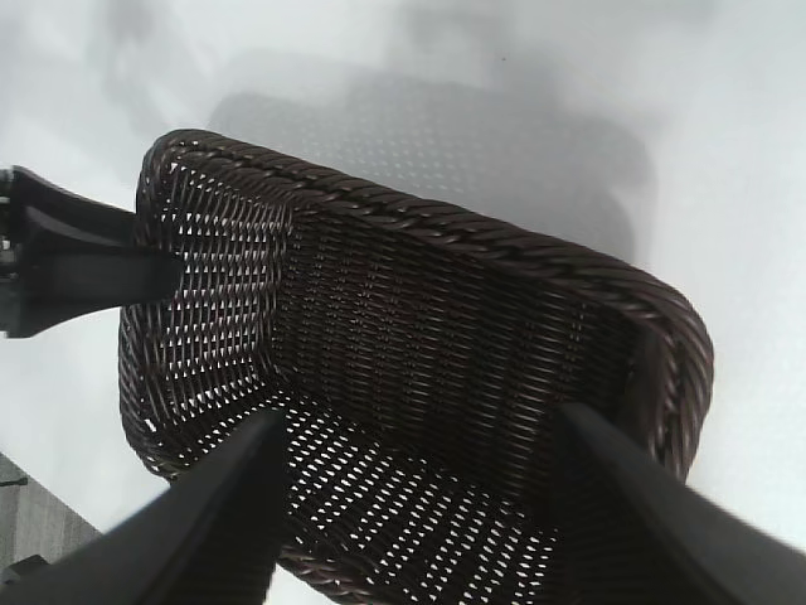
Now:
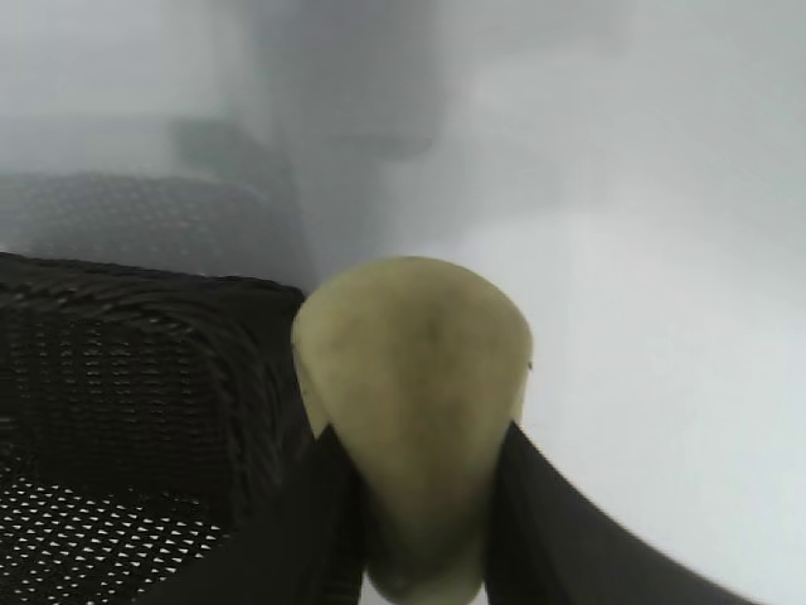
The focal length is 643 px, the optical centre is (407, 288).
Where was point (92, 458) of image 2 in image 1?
[359, 403]
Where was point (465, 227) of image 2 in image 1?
out of view
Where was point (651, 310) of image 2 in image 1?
out of view
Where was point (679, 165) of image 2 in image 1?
out of view
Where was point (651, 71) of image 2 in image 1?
out of view
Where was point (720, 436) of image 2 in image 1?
out of view
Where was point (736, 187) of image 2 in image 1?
out of view
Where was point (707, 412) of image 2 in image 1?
out of view
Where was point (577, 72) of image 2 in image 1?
out of view
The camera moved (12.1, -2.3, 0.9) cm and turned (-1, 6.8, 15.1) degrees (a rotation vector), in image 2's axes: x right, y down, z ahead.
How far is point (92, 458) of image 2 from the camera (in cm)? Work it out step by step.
In image 1: (359, 403)
Lens distortion: small
Corrected for the turn = (359, 403) rotated by (1, -6.8, -15.1) degrees = (313, 412)
Parallax in x = 313 − 92 = 221 px
Pixels from centre = 313 − 407 = -94 px
Depth = (focal length × move right − pixels from centre × move ahead) ÷ parallax = (643 × 12.1 − (-94) × 0.9) ÷ 221 = (7780.3 − (-84.6)) ÷ 221 = 7864.9 ÷ 221 = 35.6 cm
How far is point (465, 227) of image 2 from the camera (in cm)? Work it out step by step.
In image 1: out of view, so can't triangulate
Depth by eye ≈ 27.6 cm
